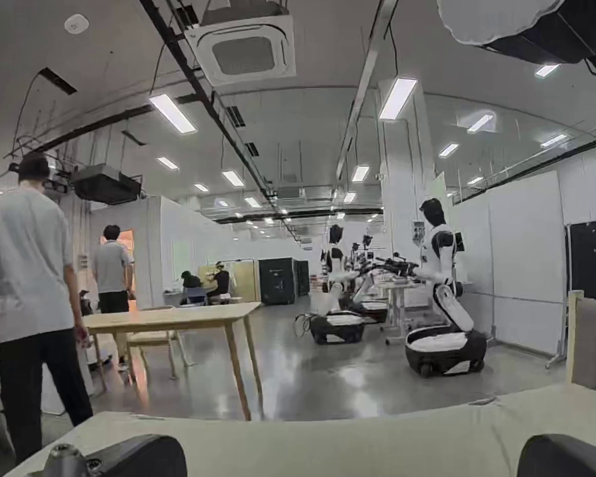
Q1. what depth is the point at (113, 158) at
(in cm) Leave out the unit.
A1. 709.3

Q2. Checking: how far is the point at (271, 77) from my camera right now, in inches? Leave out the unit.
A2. 126.9

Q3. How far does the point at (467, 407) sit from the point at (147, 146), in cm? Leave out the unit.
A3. 957.3

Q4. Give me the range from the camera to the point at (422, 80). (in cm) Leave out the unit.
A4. 554.7

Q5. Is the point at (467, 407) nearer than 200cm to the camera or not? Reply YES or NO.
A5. YES

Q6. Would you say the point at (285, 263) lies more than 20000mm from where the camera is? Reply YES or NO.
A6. NO

